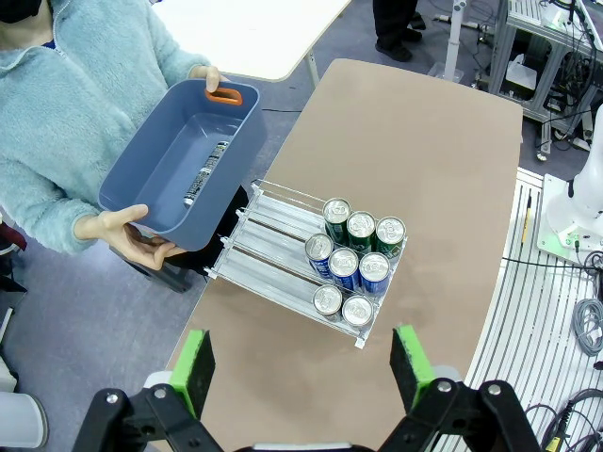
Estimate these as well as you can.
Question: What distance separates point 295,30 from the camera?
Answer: 109.2 cm.

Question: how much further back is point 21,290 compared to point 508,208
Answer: 117.4 cm.

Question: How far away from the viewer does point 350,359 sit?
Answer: 63.5 cm.

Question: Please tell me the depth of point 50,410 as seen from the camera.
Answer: 154.1 cm.

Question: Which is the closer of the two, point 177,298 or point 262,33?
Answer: Point 262,33.

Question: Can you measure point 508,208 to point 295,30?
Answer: 93.4 cm.

